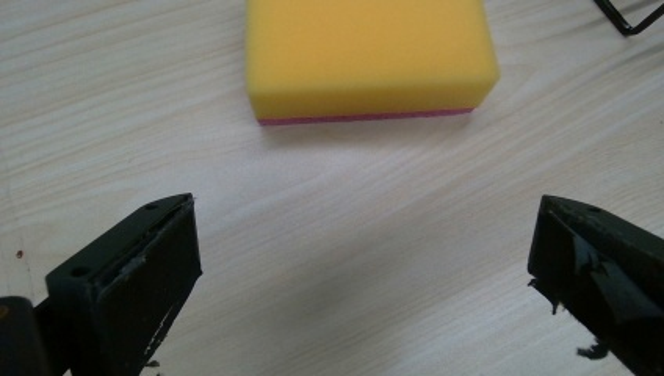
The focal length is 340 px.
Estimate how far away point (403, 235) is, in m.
0.155
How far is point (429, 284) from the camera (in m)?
0.149
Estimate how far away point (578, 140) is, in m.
0.170
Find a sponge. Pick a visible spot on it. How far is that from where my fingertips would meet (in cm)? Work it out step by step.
Where the fingertips would meet: pixel (361, 210), depth ≈ 11.4 cm
Sponge: pixel (368, 54), depth ≈ 14.5 cm
Forward = object depth - fingertip depth = 14.5 - 11.4 = 3.1 cm
Right of the fingertips ≈ 0.6 cm
Down from the fingertips ≈ -6.5 cm
Total distance = sqrt(forward^2 + right^2 + down^2) = sqrt(3.1^2 + 0.6^2 + (-6.5)^2) = 7.2 cm
